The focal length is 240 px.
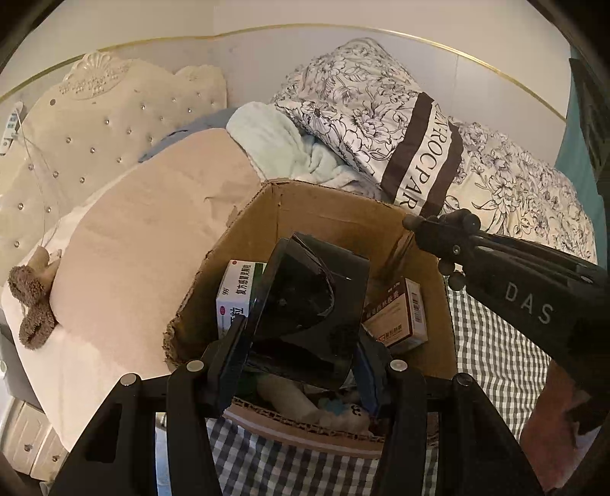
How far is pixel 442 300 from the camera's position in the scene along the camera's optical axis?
204mm

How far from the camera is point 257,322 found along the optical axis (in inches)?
3.75

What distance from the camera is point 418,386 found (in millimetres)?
62

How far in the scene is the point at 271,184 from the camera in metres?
0.297

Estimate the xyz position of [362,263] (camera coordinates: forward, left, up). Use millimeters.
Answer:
(121, -35, -1)

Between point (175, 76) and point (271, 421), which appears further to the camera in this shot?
point (175, 76)

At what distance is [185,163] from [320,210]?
301 millimetres

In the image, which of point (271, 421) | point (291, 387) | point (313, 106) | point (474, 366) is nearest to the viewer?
point (271, 421)

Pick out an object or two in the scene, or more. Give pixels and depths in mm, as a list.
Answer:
- dark glossy case [305,301]: 101 mm
- open cardboard box [336,214]: 317 mm
- medicine boxes [238,294]: 188 mm

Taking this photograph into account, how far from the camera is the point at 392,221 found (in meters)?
0.298

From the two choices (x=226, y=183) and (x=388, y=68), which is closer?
(x=226, y=183)

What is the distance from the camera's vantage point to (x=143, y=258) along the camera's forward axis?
0.262 metres

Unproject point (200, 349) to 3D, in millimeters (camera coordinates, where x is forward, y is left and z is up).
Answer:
(190, 86, -79)

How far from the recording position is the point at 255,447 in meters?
0.204

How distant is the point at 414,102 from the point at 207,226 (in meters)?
0.488

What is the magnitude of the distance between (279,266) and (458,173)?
1.469 feet

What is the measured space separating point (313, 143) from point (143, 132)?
787mm

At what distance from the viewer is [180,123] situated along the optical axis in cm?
89.4
